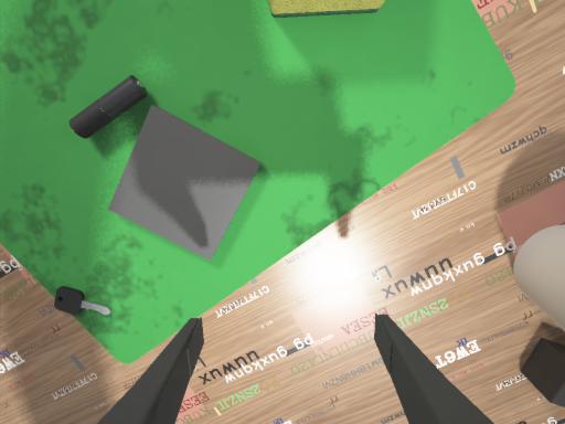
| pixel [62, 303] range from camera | 245 mm |
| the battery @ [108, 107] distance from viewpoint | 199 mm |
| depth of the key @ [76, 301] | 244 mm |
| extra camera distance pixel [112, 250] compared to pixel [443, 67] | 35 mm |
